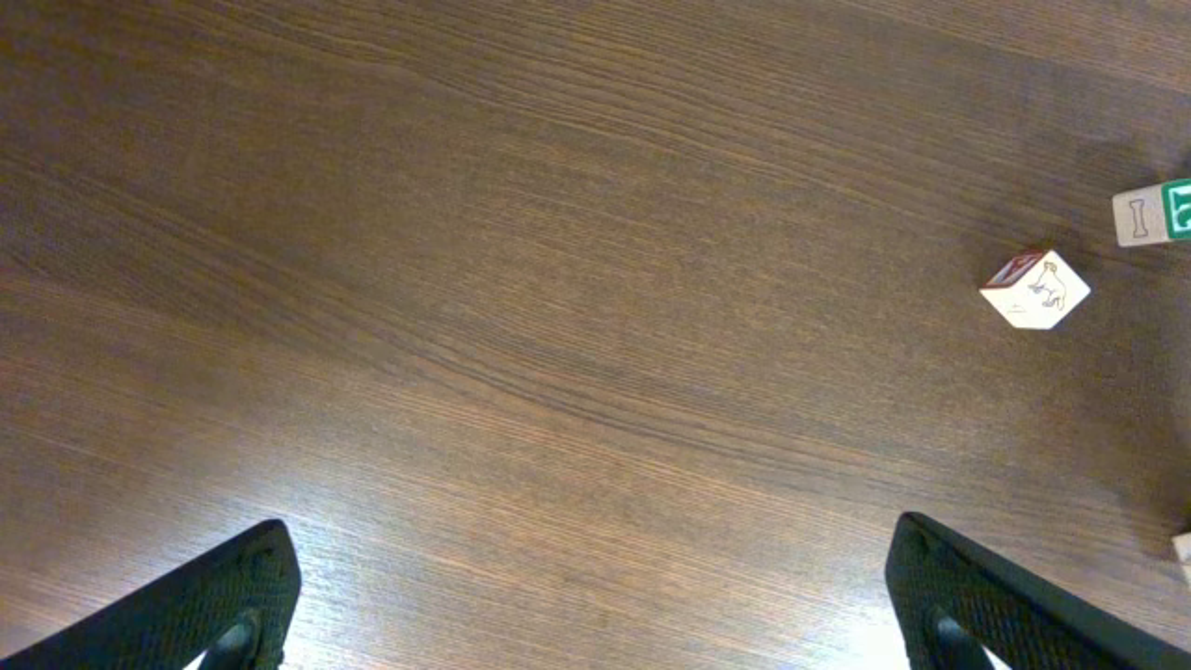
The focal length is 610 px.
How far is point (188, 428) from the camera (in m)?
0.367
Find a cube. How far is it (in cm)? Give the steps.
Position in the image: (1035, 289)
Edge pixels: (1008, 263), (1062, 317)
Size in the image = sqrt((1062 - 1008)**2 + (317 - 263)**2) = 76 px
Actual size ~ 3.8 cm
Distance from the camera = focal length * actual size / size in the image = 610 * 3.8 / 76 = 30.5 cm
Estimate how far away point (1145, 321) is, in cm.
34.1
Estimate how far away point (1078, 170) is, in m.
0.340
